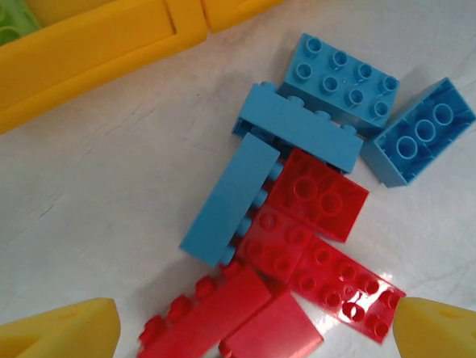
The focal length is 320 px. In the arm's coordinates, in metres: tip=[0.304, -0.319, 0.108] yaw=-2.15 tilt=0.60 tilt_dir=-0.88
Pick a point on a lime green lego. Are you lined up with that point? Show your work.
Lime green lego: pixel (18, 22)
Going straight down, the gripper lands at: (232, 285)
Gap right in the image ≈ -0.103 m
Gap up in the image ≈ 0.127 m
Image right, in the arm's axes = (cos(yaw), sin(yaw)) = (cos(-2.15), sin(-2.15)) = (-0.547, -0.837)
Image up, in the arm's axes = (-sin(yaw), cos(yaw)) = (0.837, -0.547)
Move = gap right × image right + gap up × image up = -0.103 × (-0.547, -0.837) + 0.127 × (0.837, -0.547) = (0.163, 0.017) m
Target = tip + move = (0.304, -0.319) + (0.163, 0.017) = (0.467, -0.302) m
Distance to move = √(0.163² + 0.017²) = 0.164 m
Lined up (within 0.02 m)? 0.164 ≥ 0.02, so no
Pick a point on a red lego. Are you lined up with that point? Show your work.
Red lego: pixel (309, 191)
Going straight down, the gripper lands at: (232, 285)
Gap right in the image ≈ 0.041 m
Gap up in the image ≈ 0.045 m
Image right, in the arm's axes = (cos(yaw), sin(yaw)) = (cos(-2.15), sin(-2.15)) = (-0.547, -0.837)
Image up, in the arm's axes = (-sin(yaw), cos(yaw)) = (0.837, -0.547)
Move = gap right × image right + gap up × image up = 0.041 × (-0.547, -0.837) + 0.045 × (0.837, -0.547) = (0.015, -0.059) m
Target = tip + move = (0.304, -0.319) + (0.015, -0.059) = (0.319, -0.378) m
Distance to move = √(0.015² + (-0.059)²) = 0.061 m
Lined up (within 0.02 m)? 0.061 ≥ 0.02, so no
